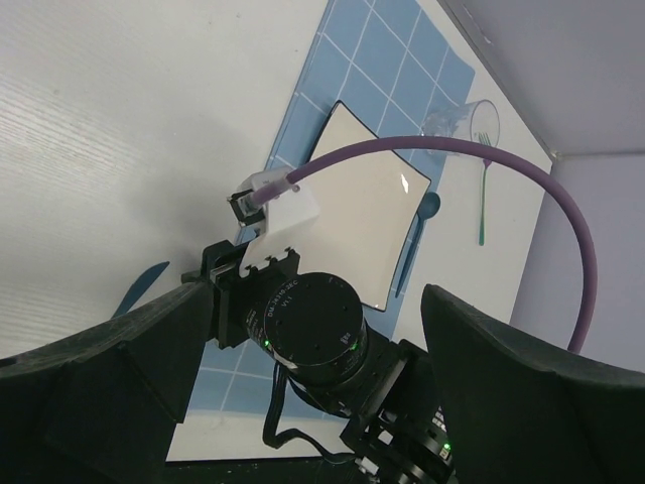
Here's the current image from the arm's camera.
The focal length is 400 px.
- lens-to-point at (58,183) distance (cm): 32.0
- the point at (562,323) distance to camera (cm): 87.7
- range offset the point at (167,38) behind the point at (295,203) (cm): 7.4
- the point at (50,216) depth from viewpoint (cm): 31.9
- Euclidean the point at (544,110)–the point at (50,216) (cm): 91.8
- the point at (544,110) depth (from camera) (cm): 84.9
